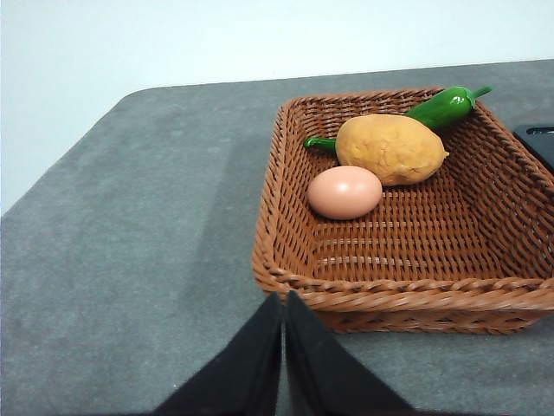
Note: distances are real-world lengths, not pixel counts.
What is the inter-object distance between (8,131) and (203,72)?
0.371 metres

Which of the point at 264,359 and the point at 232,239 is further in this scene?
the point at 232,239

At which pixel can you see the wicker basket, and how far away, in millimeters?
(286, 217), 271 millimeters

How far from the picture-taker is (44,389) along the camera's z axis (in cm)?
22.9

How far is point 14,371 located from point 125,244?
0.121m

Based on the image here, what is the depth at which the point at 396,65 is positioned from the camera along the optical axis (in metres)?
0.680

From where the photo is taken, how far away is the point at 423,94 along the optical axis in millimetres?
410

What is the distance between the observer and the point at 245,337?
9.3 centimetres

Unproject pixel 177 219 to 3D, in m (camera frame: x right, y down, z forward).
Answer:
(-0.097, 0.010, 0.360)

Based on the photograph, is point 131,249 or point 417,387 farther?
point 131,249

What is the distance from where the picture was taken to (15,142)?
2.359 feet

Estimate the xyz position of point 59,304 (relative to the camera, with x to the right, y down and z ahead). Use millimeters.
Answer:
(-161, 69, 284)

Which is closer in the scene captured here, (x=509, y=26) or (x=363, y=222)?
(x=363, y=222)

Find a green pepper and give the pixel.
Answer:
[440, 107]

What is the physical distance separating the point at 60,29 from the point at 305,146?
1.671ft

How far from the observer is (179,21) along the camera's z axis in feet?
2.107

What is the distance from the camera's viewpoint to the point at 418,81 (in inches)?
24.81

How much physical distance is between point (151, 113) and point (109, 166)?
172 millimetres

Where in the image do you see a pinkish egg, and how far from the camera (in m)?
(344, 191), 0.302 m

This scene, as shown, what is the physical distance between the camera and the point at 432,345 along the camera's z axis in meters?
0.236
